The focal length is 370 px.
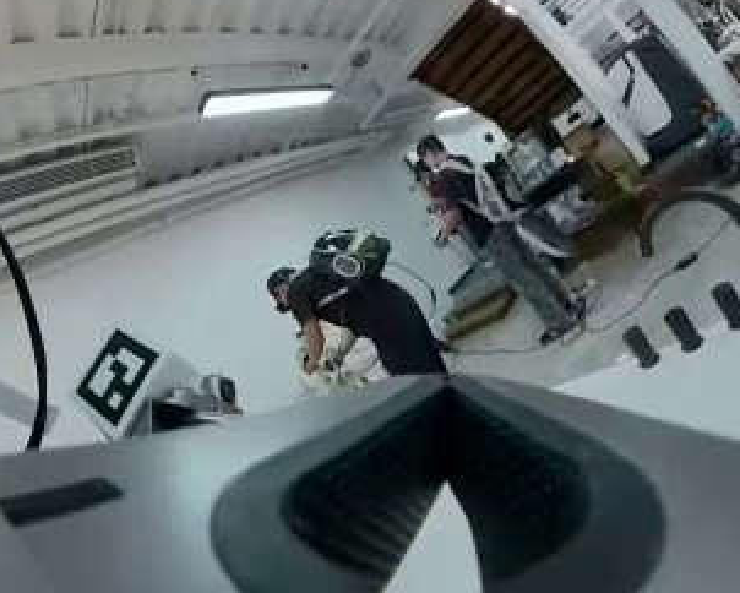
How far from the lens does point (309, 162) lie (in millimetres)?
3799

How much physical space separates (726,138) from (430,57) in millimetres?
2950

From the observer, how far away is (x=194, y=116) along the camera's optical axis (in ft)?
7.47

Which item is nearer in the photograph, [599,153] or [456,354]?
[599,153]

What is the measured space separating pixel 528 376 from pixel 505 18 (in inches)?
133.28

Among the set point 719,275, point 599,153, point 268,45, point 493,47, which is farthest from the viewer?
point 493,47

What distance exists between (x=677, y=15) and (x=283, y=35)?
287.8 centimetres

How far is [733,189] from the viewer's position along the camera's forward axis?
5.254 feet

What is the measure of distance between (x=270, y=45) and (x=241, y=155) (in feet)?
4.70

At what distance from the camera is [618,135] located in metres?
2.43

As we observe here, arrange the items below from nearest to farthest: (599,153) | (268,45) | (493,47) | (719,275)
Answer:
(719,275) → (268,45) → (599,153) → (493,47)

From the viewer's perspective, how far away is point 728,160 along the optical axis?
1.58 m

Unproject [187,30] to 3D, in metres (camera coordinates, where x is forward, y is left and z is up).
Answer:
(1.714, 1.123, 1.424)

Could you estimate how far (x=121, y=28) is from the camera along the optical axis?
1.46 metres

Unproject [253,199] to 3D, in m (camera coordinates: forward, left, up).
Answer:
(3.541, 1.156, 0.900)

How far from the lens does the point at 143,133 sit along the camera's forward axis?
2338mm

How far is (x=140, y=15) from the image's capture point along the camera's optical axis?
4.761ft

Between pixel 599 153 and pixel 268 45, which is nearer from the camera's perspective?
pixel 268 45

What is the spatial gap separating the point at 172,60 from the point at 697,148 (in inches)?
140.74

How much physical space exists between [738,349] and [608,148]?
108.07 inches

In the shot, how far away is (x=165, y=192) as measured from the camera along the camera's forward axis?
2613 millimetres

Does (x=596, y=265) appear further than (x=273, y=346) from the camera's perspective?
No

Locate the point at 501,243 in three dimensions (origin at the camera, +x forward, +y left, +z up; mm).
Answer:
(2123, -783, 298)
